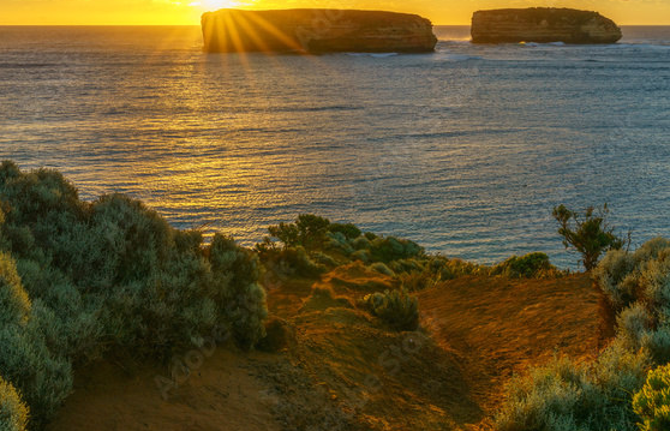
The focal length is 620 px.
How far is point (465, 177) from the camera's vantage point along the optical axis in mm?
28119

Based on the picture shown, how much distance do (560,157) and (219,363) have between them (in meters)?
27.9

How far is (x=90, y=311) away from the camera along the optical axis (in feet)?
21.5

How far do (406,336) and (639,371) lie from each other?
4.77 m

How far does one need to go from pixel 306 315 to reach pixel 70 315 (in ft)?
15.9

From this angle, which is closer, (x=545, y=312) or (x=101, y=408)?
(x=101, y=408)

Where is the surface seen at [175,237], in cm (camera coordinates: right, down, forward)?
(-224, 30, 865)

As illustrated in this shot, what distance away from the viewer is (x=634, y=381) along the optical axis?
5708 millimetres

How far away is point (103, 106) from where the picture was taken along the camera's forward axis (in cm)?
5210

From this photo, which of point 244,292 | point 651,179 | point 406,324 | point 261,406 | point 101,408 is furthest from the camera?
point 651,179

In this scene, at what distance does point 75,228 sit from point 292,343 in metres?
3.36

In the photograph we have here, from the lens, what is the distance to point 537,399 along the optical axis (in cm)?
545

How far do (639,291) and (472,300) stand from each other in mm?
5099

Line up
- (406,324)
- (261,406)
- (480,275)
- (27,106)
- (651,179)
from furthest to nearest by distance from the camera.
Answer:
(27,106) → (651,179) → (480,275) → (406,324) → (261,406)

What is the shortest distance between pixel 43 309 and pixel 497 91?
61492 millimetres

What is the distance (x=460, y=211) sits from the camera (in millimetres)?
23269

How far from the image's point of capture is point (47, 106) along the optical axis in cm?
5037

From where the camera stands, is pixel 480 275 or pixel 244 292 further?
pixel 480 275

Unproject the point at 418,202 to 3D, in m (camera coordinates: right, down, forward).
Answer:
(3.20, -0.56, 24.60)

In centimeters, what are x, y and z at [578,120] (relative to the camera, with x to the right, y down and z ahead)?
(1706, -680, 4503)

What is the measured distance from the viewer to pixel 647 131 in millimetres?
40365

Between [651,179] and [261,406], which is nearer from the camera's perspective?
[261,406]

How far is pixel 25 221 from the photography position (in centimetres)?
793
